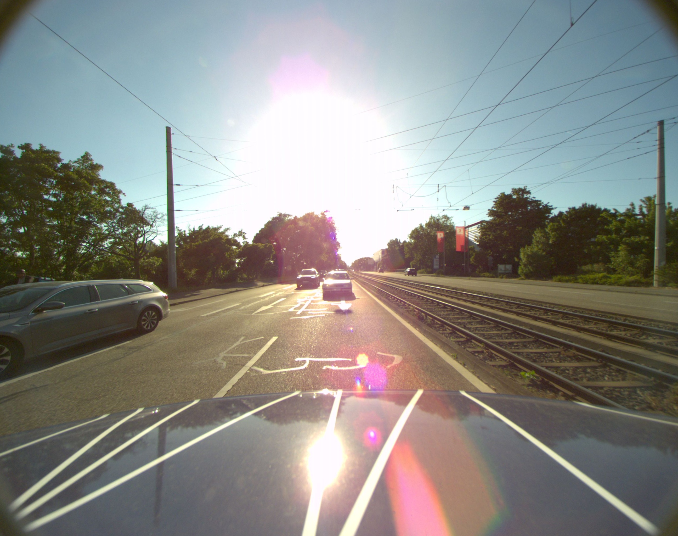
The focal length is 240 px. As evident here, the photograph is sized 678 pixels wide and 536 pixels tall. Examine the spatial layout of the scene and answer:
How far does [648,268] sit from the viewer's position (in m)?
20.2

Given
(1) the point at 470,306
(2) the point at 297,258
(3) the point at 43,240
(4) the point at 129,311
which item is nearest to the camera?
(4) the point at 129,311

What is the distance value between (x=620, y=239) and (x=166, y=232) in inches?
1482

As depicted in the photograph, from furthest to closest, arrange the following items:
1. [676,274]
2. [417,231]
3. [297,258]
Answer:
[417,231]
[297,258]
[676,274]

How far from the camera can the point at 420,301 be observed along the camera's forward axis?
12399 mm

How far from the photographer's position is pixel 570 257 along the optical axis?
1058 inches

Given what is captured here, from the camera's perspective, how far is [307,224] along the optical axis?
2116 inches

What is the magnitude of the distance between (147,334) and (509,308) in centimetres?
1269

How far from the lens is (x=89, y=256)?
15.1 meters

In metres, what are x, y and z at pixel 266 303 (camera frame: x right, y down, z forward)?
(-3.81, 1.69, 12.25)

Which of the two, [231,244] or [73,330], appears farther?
[231,244]

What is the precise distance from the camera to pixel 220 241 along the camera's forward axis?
2011 cm

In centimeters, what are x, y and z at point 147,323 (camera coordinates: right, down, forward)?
(-512, 140, 632)

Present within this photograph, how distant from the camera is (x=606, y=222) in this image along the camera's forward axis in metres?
23.9

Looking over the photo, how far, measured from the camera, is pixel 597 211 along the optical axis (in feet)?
85.5

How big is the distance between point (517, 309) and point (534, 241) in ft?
89.0

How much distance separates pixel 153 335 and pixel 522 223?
44041mm

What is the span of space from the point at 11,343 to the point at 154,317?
278 cm

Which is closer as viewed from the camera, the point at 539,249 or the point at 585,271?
the point at 585,271

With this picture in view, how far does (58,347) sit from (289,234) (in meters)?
48.5

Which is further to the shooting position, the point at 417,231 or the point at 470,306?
the point at 417,231

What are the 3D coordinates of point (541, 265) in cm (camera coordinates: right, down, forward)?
(2208, -58, 2614)

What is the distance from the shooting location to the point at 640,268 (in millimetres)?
18574
